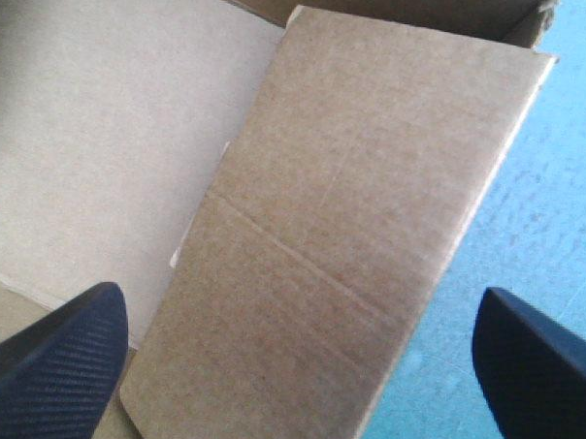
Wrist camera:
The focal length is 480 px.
the spot at (543, 12) camera depth = 133 mm
the spot at (480, 261) depth (from camera) = 240 mm
distance from camera to the tray floor at pixel (92, 147) = 241 mm
nearer the camera, the spot at (432, 202) or the spot at (66, 353) = The spot at (66, 353)
the spot at (440, 330) distance from viewpoint = 243 mm
the spot at (264, 318) camera range = 163 mm
